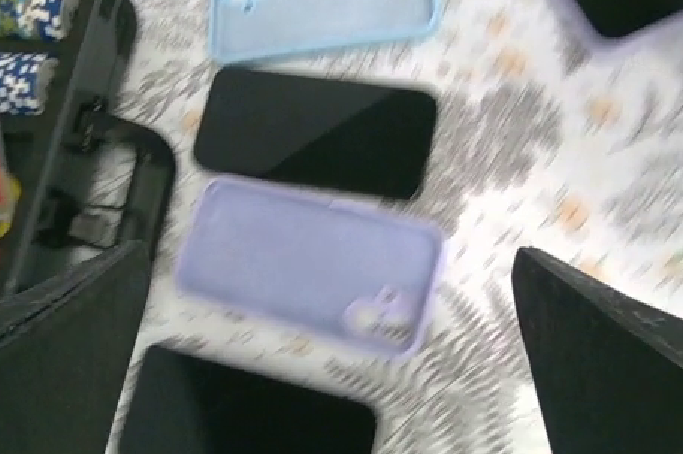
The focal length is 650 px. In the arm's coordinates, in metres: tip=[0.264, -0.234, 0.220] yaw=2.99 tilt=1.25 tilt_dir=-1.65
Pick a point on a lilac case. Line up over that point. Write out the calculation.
Lilac case: pixel (320, 263)
Going straight down, the gripper lands at: (415, 356)
Offset right in the picture ≈ -0.051 m
Offset up in the picture ≈ 0.052 m
Picture right, in the arm's axes = (cos(yaw), sin(yaw)) = (cos(2.99), sin(2.99)) = (-0.989, 0.151)
Picture up, in the arm's axes = (-sin(yaw), cos(yaw)) = (-0.151, -0.989)
Move = offset right × picture right + offset up × picture up = -0.051 × (-0.989, 0.151) + 0.052 × (-0.151, -0.989) = (0.043, -0.059) m
New position = tip + move = (0.264, -0.234) + (0.043, -0.059) = (0.307, -0.293) m
Length of the move = √(0.043² + (-0.059)²) = 0.073 m
Lined up before the move (within 0.02 m)? 0.073 ≥ 0.02, so no
